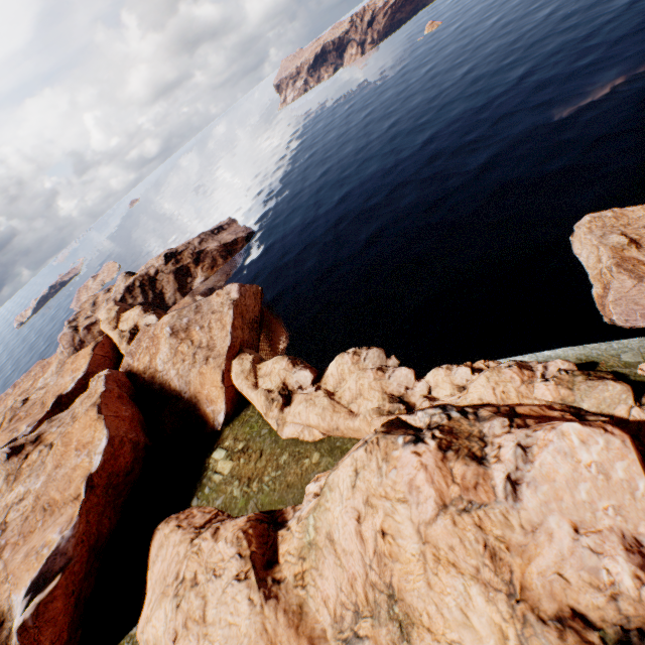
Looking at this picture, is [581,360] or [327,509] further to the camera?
[581,360]

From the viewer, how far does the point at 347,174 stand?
246 feet

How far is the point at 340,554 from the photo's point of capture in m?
19.3

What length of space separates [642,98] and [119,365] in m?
95.0

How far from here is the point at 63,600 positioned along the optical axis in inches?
1024

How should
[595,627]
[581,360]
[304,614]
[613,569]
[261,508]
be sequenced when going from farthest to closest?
[261,508], [581,360], [304,614], [613,569], [595,627]

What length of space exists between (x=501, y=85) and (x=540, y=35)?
58.7 feet

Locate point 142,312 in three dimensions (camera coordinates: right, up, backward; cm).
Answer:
(-3797, 202, -6806)

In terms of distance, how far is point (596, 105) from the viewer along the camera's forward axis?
44.7m

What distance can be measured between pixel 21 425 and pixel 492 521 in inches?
2793

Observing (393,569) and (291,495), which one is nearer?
(393,569)

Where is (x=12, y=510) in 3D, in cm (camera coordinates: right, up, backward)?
(-3438, -2085, -3578)

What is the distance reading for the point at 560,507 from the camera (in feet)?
52.8

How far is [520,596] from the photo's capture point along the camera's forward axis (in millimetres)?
14812

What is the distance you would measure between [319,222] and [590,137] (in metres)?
43.3

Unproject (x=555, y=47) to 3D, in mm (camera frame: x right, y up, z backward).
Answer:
(43971, 51759, -60781)

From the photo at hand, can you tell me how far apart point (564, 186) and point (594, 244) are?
12870 millimetres

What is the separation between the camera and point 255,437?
120 feet

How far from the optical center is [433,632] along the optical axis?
15.6 metres

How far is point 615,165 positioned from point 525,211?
980cm

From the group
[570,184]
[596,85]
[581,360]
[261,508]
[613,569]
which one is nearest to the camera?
[613,569]

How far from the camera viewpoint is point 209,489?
33500mm

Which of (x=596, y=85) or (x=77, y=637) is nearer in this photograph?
(x=77, y=637)
